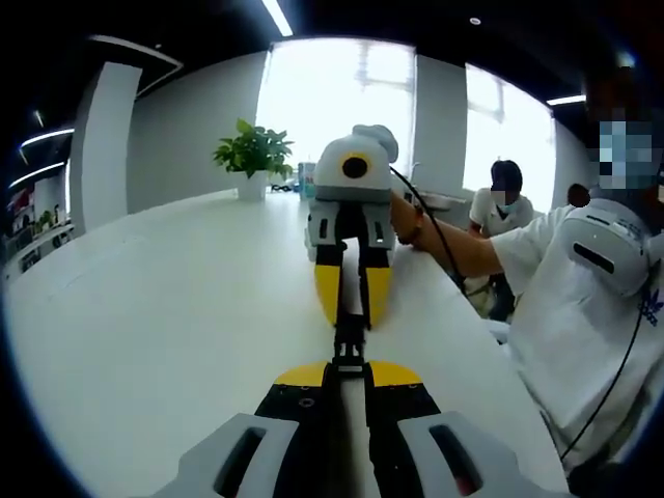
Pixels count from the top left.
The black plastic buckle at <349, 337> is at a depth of 14.7 centimeters.
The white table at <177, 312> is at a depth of 15.2 centimeters.
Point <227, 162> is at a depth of 82.6 centimeters.
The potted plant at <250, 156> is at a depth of 77.6 centimeters.
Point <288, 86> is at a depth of 188.0 centimeters.
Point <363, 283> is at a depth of 18.1 centimeters.
